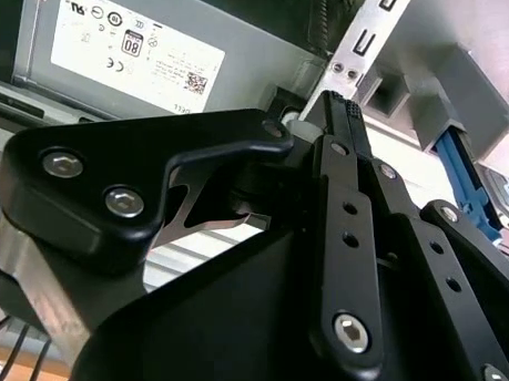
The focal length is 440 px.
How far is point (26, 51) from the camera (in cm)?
21.1
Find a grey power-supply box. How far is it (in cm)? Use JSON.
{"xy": [151, 18], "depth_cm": 20.2}
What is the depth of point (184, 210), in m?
0.098
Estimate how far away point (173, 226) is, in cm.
9.5
